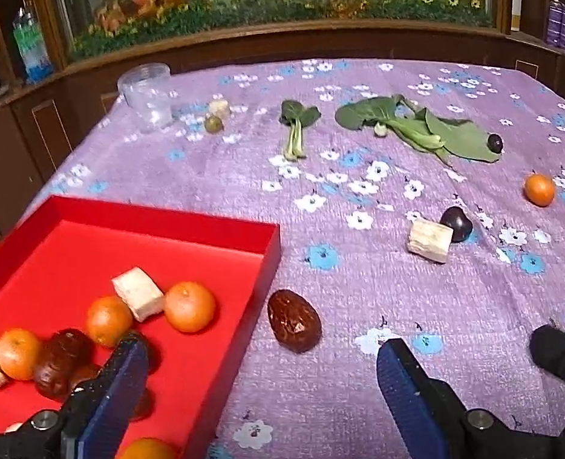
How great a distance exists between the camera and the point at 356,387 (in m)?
0.20

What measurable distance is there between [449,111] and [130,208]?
1.488 feet

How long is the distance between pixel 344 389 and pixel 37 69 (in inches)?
61.29

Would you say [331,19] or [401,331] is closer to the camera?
[401,331]

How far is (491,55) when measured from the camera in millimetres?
1241

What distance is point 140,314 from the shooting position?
0.23 m

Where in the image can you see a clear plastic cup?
[146, 94]

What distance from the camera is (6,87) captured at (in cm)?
118.4

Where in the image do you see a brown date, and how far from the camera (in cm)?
(294, 329), 21.0 cm

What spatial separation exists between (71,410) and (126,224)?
0.26m

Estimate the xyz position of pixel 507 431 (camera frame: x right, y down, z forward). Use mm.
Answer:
(52, 45, 64)

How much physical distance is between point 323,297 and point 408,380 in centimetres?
16.7

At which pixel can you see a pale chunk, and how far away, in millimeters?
(431,242), 258 millimeters

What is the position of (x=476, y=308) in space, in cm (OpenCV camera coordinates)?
(13.8, 5.4, 23.3)

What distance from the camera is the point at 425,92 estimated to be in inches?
21.61

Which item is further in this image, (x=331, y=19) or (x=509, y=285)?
(x=331, y=19)

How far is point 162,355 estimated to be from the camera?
0.727 ft

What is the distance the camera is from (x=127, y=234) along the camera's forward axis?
0.31 m

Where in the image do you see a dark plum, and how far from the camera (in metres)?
(455,224), 0.278 metres

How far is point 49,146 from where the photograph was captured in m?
1.31

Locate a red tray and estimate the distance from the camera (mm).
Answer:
[167, 224], 296 mm

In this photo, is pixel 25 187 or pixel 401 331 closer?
pixel 401 331
